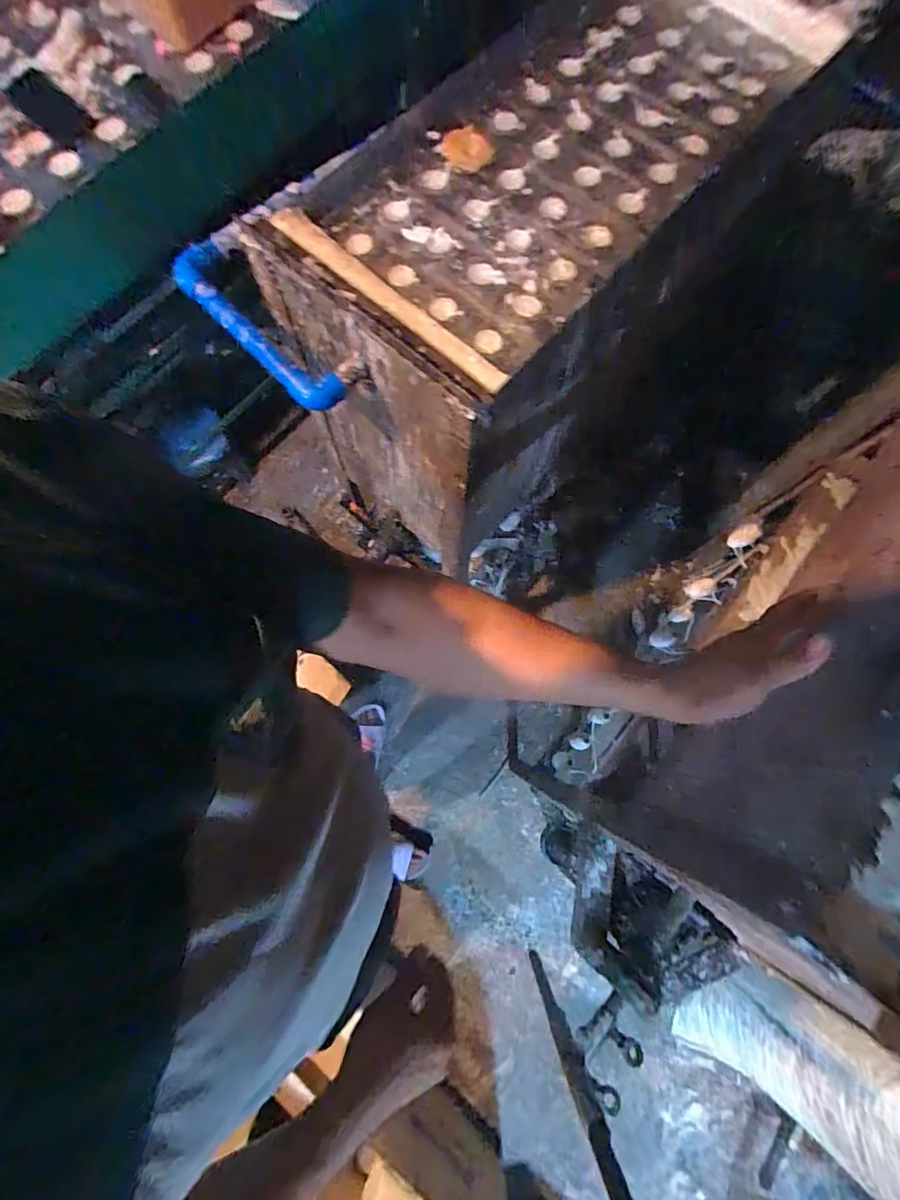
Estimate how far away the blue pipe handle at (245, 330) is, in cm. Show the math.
Edges: (182, 253), (331, 408)
Actual size ~ 22.9 cm
Size in pixels = sqrt((331 - 182)**2 + (408 - 253)**2) = 215 px
Focal length ~ 510 px
Distance = focal length * actual size / size in pixels = 510 * 22.9 / 215 = 54.3 cm
